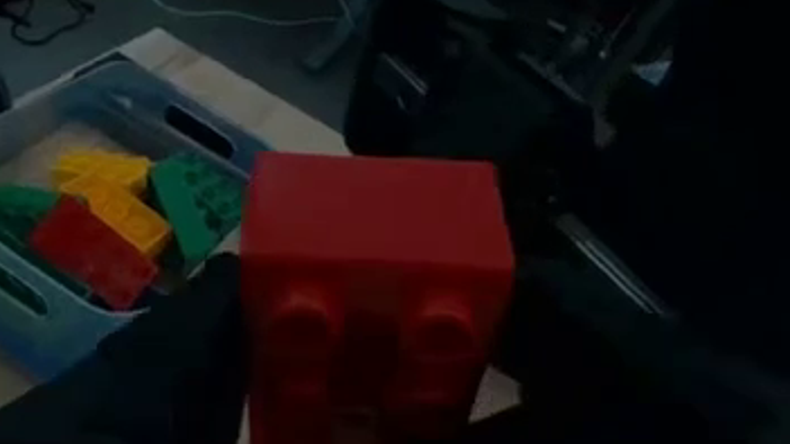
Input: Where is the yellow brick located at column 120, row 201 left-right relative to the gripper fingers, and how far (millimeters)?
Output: left by 129
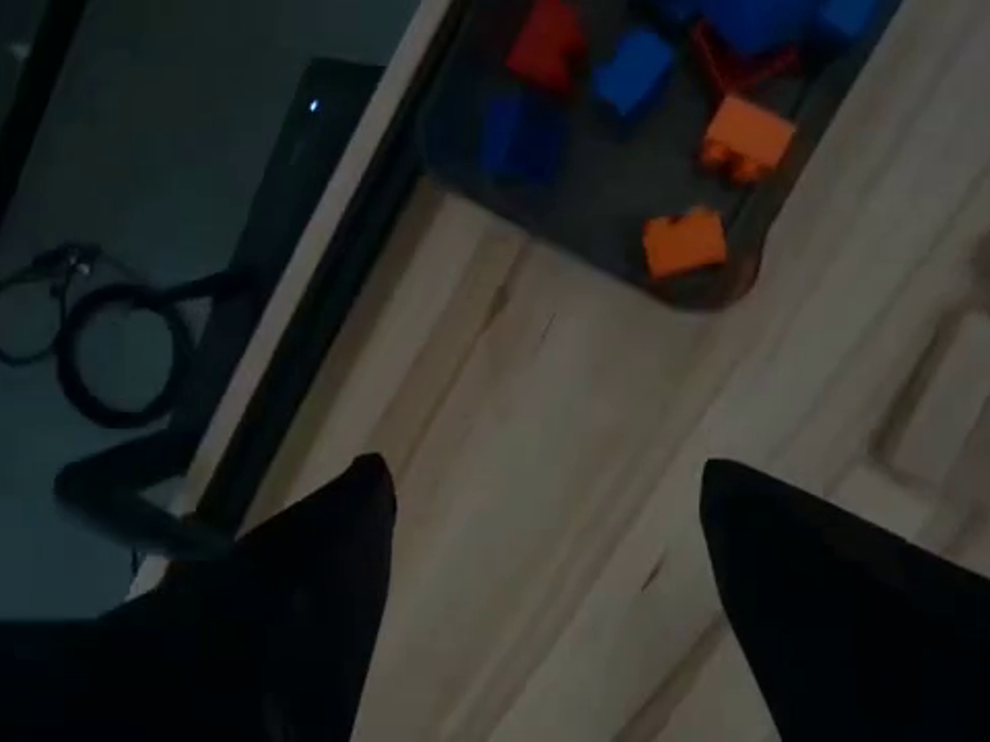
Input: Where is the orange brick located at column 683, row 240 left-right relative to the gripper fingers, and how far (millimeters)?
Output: right by 65
